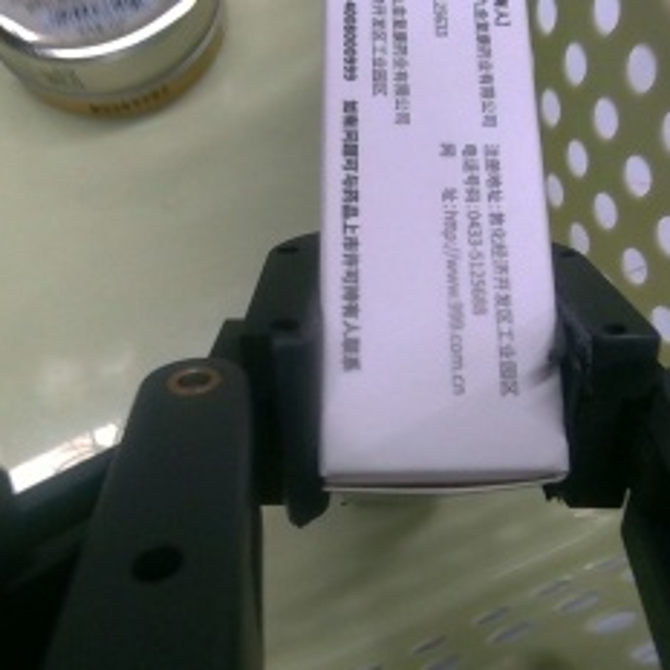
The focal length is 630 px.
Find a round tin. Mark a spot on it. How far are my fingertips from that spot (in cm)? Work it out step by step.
Where the fingertips would meet: pixel (406, 319), depth ~ 10.8 cm
Round tin: pixel (108, 56), depth ~ 17.1 cm
Ahead = object depth - fingertip depth = 17.1 - 10.8 = 6.3 cm
Right of the fingertips ~ -7.9 cm
Down from the fingertips ~ -7.5 cm
Total distance = sqrt(ahead**2 + right**2 + down**2) = sqrt(6.3**2 + (-7.9)**2 + (-7.5)**2) = 12.6 cm
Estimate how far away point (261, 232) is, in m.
0.18
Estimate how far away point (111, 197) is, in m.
0.18
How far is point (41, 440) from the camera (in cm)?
16.5
